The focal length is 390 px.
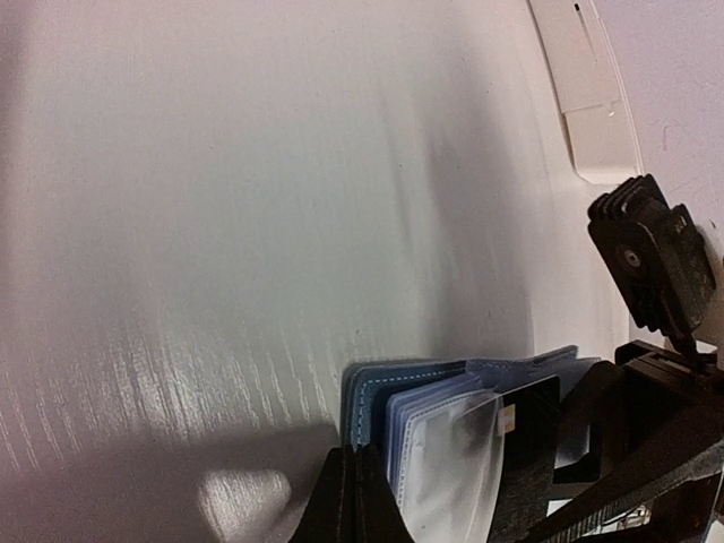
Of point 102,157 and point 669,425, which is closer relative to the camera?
point 102,157

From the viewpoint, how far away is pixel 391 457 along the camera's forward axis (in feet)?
0.342

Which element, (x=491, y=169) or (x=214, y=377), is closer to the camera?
(x=214, y=377)

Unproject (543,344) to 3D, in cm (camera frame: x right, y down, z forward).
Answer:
(11.6, 4.8, 21.2)

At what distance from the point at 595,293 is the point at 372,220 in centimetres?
32.8

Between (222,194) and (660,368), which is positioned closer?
(222,194)

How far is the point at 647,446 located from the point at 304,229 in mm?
129

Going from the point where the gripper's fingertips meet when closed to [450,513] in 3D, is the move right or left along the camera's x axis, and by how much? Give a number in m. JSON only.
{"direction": "right", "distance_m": 0.037}

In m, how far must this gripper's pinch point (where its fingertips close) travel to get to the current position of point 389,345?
0.037

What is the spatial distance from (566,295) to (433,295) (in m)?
0.175

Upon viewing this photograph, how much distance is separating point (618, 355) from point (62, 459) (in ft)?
0.708

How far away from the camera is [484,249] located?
0.161m

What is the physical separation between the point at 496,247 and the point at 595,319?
249 millimetres

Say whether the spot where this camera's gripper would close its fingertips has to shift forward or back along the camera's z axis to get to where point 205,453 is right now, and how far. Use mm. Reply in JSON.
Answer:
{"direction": "back", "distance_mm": 21}

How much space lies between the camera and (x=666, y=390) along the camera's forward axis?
0.358 ft

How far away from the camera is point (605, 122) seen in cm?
27.0

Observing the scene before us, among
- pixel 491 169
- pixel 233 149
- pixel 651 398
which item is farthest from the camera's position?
pixel 491 169

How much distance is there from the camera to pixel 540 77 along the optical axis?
0.876 feet

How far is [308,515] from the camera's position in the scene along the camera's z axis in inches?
2.45

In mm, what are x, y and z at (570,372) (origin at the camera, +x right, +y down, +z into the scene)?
(99, 49, 151)

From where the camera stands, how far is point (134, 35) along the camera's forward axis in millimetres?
65

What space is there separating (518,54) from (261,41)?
0.743 ft

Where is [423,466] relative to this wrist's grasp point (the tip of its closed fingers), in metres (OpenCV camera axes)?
(0.024, 0.013, 0.020)

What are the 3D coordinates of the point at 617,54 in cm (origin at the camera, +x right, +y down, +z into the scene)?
(50.4, -39.9, 53.9)

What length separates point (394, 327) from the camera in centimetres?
11.6

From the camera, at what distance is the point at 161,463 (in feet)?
0.213

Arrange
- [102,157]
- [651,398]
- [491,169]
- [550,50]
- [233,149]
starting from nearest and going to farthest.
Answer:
[102,157] → [233,149] → [651,398] → [491,169] → [550,50]
